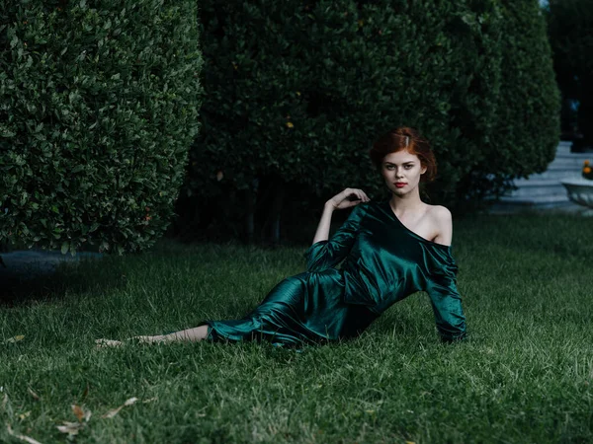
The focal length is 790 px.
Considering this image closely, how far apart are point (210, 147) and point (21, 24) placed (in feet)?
7.65

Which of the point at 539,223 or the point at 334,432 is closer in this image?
the point at 334,432

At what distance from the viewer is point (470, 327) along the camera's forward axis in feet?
13.5

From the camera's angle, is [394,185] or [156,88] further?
[156,88]

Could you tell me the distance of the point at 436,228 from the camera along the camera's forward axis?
145 inches

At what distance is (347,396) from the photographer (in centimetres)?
291

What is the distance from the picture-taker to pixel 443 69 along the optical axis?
6.64 metres

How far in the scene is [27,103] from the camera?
3.89m

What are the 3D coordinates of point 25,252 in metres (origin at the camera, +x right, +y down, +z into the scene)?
(-2.32, 0.26, 6.75)

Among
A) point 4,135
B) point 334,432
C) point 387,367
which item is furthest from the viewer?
point 4,135

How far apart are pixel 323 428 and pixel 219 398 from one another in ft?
1.43

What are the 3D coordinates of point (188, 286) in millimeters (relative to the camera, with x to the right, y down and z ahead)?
(-679, 406, 4961)

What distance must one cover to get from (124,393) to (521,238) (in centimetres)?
593

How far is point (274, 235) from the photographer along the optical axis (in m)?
7.00

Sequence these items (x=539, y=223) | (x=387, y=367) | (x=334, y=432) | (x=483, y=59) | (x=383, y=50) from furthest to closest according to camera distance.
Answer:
(x=539, y=223)
(x=483, y=59)
(x=383, y=50)
(x=387, y=367)
(x=334, y=432)

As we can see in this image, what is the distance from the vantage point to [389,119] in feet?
20.7

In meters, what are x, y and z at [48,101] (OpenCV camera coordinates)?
(-1.24, -0.61, 3.96)

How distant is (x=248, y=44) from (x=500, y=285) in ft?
8.42

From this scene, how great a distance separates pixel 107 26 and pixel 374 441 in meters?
2.64

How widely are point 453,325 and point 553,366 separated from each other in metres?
0.52

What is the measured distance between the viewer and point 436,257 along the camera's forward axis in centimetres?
365

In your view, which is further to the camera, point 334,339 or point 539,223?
point 539,223

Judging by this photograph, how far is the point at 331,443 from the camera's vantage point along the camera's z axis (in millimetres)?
2521
